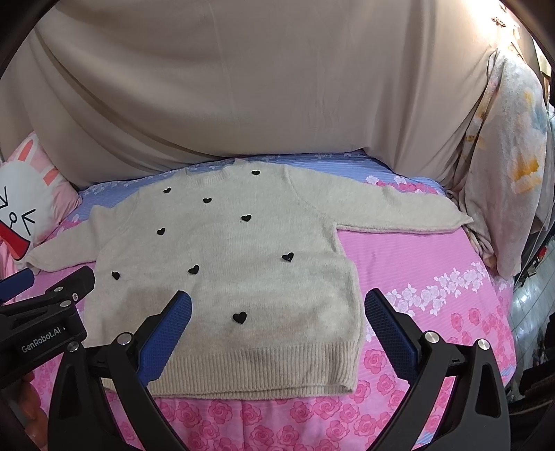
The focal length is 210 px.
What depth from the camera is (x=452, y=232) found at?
1.361 feet

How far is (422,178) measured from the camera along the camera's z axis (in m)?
0.53

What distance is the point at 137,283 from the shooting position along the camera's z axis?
12.21 inches

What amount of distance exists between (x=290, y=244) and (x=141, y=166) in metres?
0.49

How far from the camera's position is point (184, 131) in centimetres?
42.1

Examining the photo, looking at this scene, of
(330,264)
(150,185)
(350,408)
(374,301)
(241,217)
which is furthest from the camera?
(150,185)

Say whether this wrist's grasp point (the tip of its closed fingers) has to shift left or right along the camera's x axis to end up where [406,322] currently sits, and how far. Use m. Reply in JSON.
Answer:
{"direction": "right", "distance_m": 0.053}

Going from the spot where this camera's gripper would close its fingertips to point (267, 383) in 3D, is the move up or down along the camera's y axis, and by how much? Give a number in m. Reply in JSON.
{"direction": "down", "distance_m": 0.155}

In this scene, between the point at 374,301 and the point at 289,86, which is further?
the point at 289,86

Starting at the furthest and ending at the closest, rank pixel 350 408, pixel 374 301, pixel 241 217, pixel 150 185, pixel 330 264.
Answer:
pixel 150 185 → pixel 241 217 → pixel 330 264 → pixel 350 408 → pixel 374 301

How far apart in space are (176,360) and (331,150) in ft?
1.87

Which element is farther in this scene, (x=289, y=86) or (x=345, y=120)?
(x=345, y=120)

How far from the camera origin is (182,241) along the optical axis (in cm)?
37.8

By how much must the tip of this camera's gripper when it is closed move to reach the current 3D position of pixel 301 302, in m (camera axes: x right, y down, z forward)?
(0.033, 0.066, 0.173)

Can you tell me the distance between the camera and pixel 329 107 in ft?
1.31

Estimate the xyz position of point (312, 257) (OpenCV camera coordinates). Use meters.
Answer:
(0.055, 0.042, 0.350)

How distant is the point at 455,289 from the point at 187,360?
0.50 metres

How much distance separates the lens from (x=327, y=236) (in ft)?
1.27

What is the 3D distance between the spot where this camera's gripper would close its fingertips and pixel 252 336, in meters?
0.18

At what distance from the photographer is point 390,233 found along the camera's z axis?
0.41 metres

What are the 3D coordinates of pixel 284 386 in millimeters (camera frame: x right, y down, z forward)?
(8, 196, 221)

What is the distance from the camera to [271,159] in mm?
548

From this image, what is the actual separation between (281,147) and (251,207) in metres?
0.19

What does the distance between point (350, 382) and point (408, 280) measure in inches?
8.68

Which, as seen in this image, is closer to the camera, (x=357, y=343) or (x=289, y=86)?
(x=357, y=343)

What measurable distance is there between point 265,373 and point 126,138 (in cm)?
60.1

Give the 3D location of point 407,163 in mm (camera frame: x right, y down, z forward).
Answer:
(357, -191, 499)
